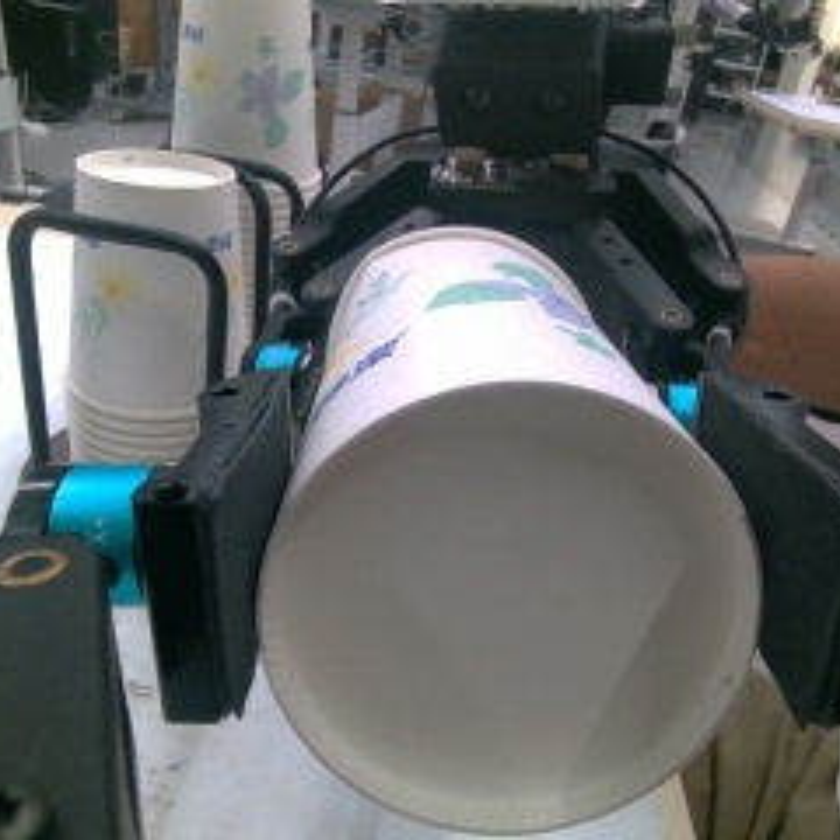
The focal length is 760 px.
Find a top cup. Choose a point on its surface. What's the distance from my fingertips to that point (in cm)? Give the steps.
Where the fingertips would meet: at (488, 469), depth ≈ 11.4 cm
Top cup: at (246, 64), depth ≈ 31.2 cm
Ahead = object depth - fingertip depth = 31.2 - 11.4 = 19.8 cm
Right of the fingertips ≈ -8.3 cm
Down from the fingertips ≈ -15.4 cm
Straight-line distance = √(ahead² + right² + down²) = √(19.8² + (-8.3)² + (-15.4)²) = 26.4 cm
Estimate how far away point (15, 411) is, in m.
0.363
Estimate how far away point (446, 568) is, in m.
0.080
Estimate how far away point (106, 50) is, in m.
3.533
